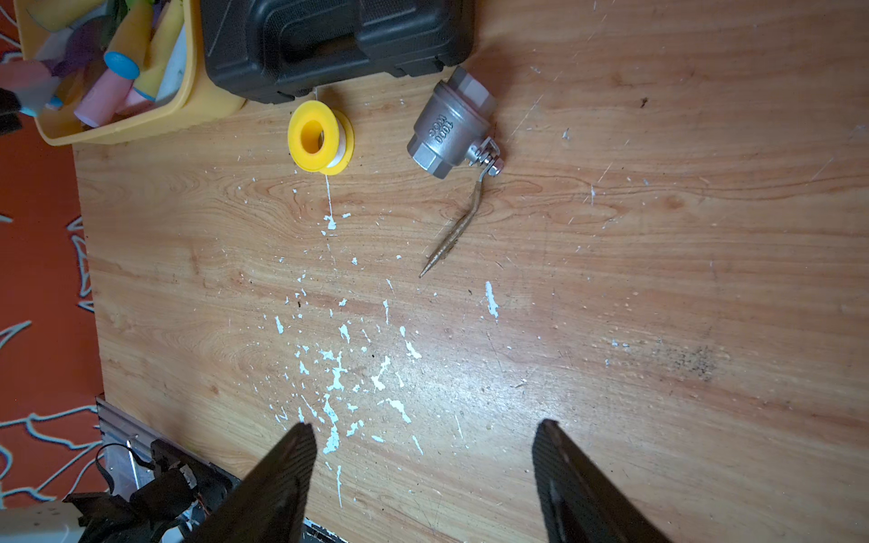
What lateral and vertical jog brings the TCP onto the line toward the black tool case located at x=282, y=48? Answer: 12.4 cm to the left, then 12.6 cm up
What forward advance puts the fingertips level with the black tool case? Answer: 24.4 cm
